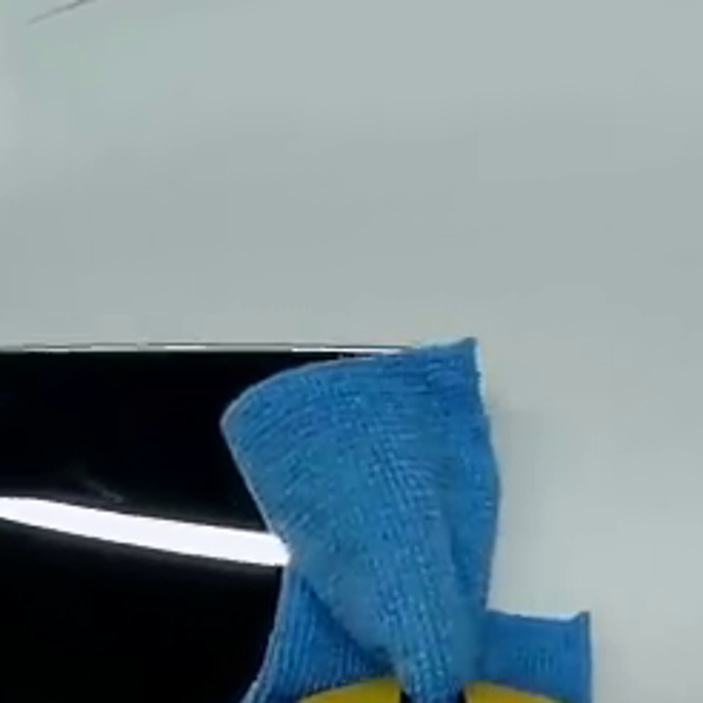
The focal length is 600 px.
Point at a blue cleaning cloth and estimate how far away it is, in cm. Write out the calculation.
Position in the image: (361, 455)
Opposite edges: (344, 362), (403, 694)
Apparent size = sqrt((403 - 344)^2 + (694 - 362)^2) = 337 px
Physical size ≈ 6.4 cm
Distance from the camera = focal length * physical size / apparent size = 600 * 6.4 / 337 = 11.4 cm
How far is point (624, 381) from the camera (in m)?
0.155
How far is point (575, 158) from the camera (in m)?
0.189
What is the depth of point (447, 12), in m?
0.237
